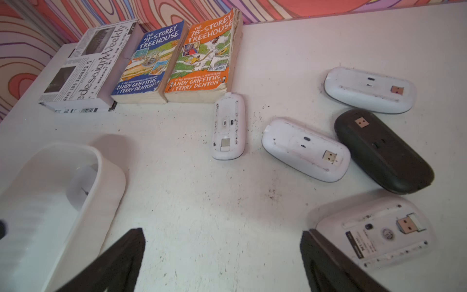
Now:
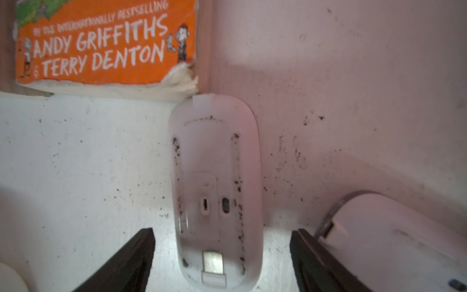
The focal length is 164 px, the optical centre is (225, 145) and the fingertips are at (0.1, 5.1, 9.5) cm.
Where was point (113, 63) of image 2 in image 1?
[201, 85]
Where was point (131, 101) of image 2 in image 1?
[198, 103]
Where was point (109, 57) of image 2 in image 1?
[200, 84]
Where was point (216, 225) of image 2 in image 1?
[228, 128]
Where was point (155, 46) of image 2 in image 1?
[215, 81]
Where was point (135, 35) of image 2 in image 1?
[209, 79]
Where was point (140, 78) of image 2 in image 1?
[209, 88]
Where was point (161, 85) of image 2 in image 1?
[215, 89]
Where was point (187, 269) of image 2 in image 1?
[215, 146]
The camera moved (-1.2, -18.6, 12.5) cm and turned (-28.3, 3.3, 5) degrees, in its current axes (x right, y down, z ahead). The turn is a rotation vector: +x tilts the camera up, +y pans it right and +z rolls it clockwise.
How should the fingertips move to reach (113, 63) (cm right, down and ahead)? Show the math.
Match in image 1: (201, 85)
Lens distortion: small, but non-square pixels can throw off triangulation
Estimated depth ≈ 9.0 cm
Right of the camera ≈ -6.1 cm
Down from the camera ≈ -4.2 cm
Offset = (right, down, depth) − fingertips = (-6.1, -4.2, 9.0) − (0.1, 5.1, 9.5) = (-6.2, -9.3, -0.5) cm
Is that point where the fingertips would close? no
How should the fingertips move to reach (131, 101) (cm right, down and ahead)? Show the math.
Match in image 1: (198, 103)
Lens distortion: small
Corrected for the turn = (198, 103) rotated by (28.3, -3.3, -5) degrees = (169, -3)
Disparity in y = -3 − 101 = -104 px
Pixels from centre = -3 − 145 = -148 px
Depth = (focal length × move down − pixels from centre × move ahead) / disparity = (164 × (-18.6) − (-148) × 12.5) / (-104) = (-3050.4 − (-1850)) / (-104) = -1200.4 / (-104) = 11.5 cm
Right of the camera ≈ -6.6 cm
Down from the camera ≈ -2.8 cm
Offset = (right, down, depth) − fingertips = (-6.6, -2.8, 11.5) − (0.1, 5.1, 9.5) = (-6.7, -7.9, 2.0) cm
Is that point where the fingertips would close? no
